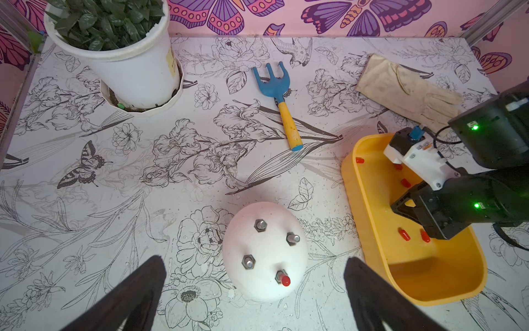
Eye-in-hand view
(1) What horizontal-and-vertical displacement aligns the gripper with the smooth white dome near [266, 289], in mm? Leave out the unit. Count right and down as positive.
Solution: [12, 125]
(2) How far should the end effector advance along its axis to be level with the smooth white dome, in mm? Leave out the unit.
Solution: 64
